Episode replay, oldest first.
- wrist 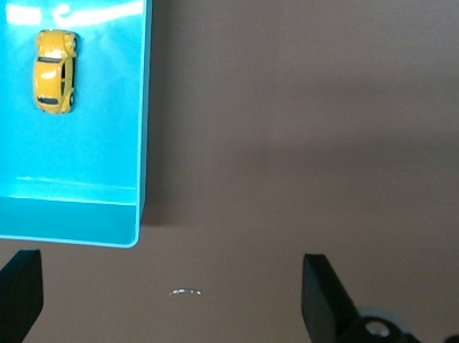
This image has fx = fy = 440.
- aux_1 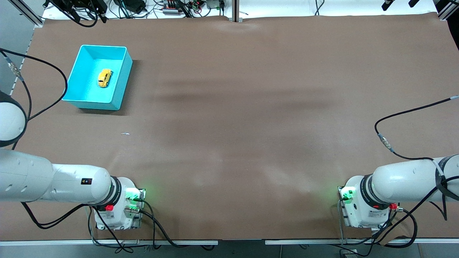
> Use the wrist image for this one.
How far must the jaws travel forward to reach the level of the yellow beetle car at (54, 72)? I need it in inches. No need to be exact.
Around 15 inches forward.
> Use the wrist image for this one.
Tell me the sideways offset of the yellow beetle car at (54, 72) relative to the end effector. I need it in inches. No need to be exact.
I'd say 7 inches left.
